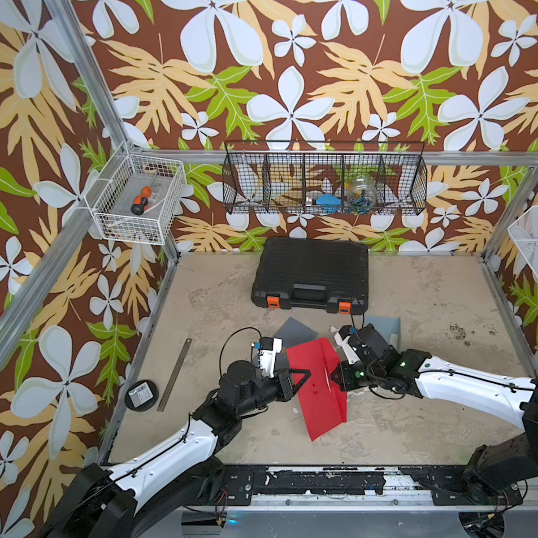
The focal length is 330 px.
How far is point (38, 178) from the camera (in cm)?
64.8
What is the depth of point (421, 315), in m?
1.07
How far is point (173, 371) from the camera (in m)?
0.94
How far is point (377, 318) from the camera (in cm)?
105.2
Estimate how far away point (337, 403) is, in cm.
83.7
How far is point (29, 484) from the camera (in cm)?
62.5
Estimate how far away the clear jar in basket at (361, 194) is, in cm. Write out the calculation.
Real span ≈ 11.9 cm
Edge pixels: (361, 173), (361, 214)
Apparent span = 214 - 173 = 41 px
Distance = focal length × real span / apparent span = 330 × 11.9 / 41 = 95.8 cm
